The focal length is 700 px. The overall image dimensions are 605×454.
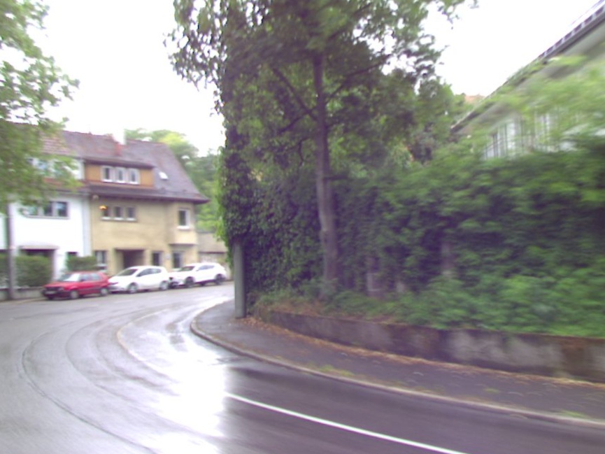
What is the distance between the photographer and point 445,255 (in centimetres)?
1191

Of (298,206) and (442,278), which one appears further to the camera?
(298,206)

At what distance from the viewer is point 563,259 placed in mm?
10141

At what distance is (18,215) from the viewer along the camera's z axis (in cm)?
4134

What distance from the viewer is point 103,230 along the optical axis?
4500cm

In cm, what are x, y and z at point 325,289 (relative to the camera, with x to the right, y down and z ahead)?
(49, 127, 1442)

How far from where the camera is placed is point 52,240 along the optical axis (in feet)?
139

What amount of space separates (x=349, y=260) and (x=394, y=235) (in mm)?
1826

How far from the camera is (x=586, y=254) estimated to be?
9.98 metres

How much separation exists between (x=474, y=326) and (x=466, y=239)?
1478 mm

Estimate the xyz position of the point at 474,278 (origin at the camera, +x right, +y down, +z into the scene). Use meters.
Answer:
(2.80, 0.81, 11.24)

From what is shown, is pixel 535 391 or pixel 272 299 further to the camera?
pixel 272 299

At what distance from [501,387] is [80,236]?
38153 millimetres

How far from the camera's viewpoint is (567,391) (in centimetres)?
877

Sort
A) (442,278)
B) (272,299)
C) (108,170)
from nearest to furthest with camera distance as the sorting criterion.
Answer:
(442,278) < (272,299) < (108,170)

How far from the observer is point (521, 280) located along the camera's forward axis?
10.7 meters

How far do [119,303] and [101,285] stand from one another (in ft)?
7.25

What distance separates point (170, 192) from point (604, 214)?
137ft

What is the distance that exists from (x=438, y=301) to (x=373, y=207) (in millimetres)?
2516

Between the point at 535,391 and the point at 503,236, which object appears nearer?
the point at 535,391

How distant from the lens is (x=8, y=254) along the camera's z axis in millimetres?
40650

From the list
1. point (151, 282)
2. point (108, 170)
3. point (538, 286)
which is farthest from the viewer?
point (108, 170)

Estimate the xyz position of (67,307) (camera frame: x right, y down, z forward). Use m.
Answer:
(-12.29, 4.14, 36.79)
